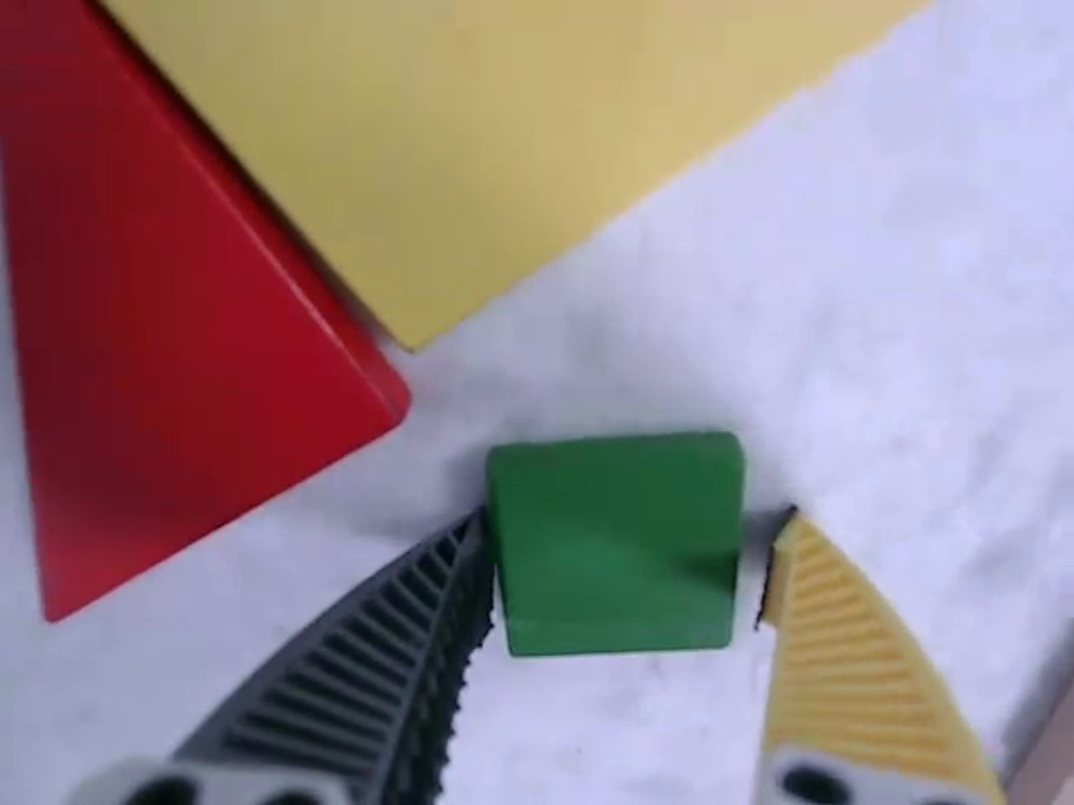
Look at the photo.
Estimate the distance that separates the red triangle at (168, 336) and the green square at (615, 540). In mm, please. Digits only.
65
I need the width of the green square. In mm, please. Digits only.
36
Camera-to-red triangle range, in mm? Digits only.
94
